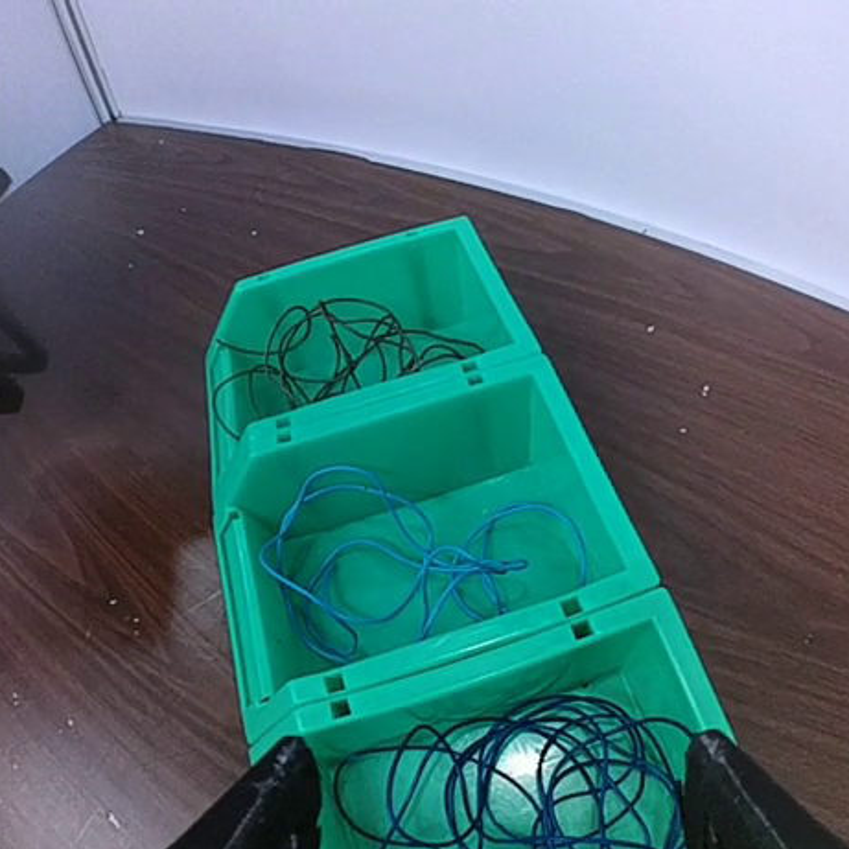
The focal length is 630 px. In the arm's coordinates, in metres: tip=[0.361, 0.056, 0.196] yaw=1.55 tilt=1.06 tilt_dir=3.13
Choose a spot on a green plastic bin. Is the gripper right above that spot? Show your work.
Green plastic bin: at (479, 442)
Spot straight below the gripper: (516, 817)
Gap right in the image ≈ -0.013 m
Gap up in the image ≈ 0.172 m
Image right, in the arm's axes = (cos(yaw), sin(yaw)) = (cos(1.55), sin(1.55)) = (0.021, 1.000)
Image up, in the arm's axes = (-sin(yaw), cos(yaw)) = (-1.000, 0.021)
Move = gap right * image right + gap up * image up = -0.013 * (0.021, 1.000) + 0.172 * (-1.000, 0.021) = (-0.172, -0.009) m
Target = tip + move = (0.361, 0.056) + (-0.172, -0.009) = (0.189, 0.047) m
Length of the move = sqrt((-0.172)^2 + (-0.009)^2) = 0.172 m
Lined up (within 0.02 m)? 0.172 >= 0.02, so no
